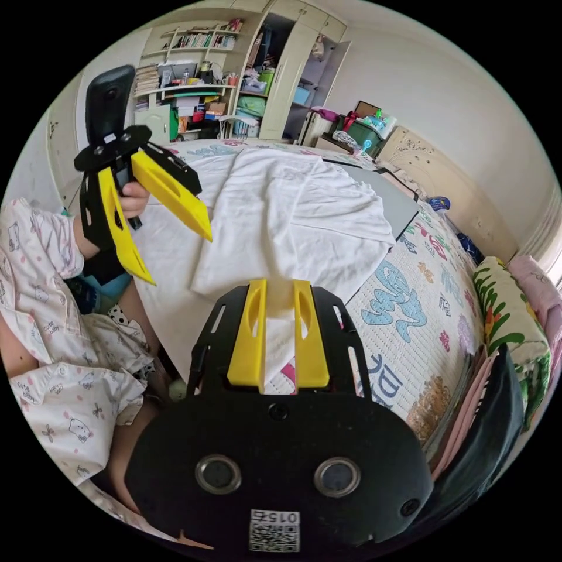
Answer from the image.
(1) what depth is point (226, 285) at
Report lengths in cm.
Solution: The depth is 24.7 centimetres.
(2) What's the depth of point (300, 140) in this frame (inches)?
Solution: Around 97.9 inches.
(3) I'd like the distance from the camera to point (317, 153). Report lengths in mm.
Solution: Around 1103 millimetres.
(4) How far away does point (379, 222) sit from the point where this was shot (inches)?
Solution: Estimated at 17.3 inches.
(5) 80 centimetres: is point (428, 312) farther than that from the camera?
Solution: no
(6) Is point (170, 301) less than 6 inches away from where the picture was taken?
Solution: no
